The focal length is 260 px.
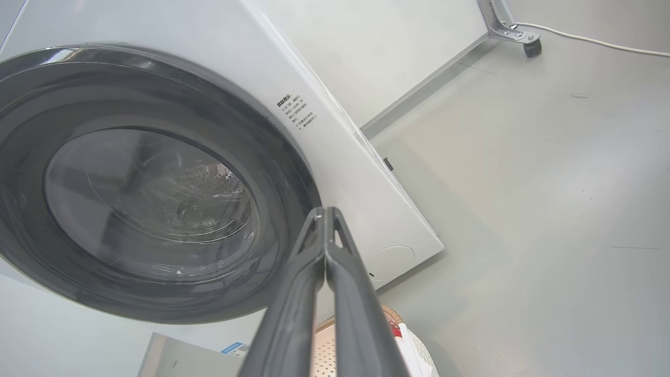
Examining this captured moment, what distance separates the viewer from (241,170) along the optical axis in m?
0.362

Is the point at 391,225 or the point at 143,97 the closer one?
the point at 143,97

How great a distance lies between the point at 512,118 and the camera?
0.714 metres

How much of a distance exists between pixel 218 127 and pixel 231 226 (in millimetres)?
210

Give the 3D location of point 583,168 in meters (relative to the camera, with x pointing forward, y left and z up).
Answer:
(0.507, -0.510, 0.079)

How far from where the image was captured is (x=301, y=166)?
347 millimetres

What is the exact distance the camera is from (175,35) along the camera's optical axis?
279 mm

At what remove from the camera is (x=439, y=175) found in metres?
0.779

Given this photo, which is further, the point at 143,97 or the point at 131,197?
the point at 131,197

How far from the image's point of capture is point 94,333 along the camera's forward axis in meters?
1.128

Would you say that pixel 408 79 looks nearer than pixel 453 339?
No

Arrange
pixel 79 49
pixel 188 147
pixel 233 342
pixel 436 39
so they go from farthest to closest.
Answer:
pixel 436 39 → pixel 233 342 → pixel 188 147 → pixel 79 49

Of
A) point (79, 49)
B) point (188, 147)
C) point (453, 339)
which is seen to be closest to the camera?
point (79, 49)

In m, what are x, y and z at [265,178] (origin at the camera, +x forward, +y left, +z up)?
(0.363, 0.099, 0.042)

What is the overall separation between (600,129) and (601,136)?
21 mm

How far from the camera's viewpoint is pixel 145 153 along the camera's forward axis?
35.9 cm

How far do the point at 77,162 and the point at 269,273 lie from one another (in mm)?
329

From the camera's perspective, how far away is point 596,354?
0.345 m

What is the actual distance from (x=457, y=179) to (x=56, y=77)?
2.610 ft

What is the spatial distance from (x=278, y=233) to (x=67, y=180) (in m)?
0.315

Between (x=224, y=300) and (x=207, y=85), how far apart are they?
1.310ft

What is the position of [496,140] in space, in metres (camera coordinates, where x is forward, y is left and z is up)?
(0.708, -0.450, 0.187)

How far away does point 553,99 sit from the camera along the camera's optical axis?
0.656 metres
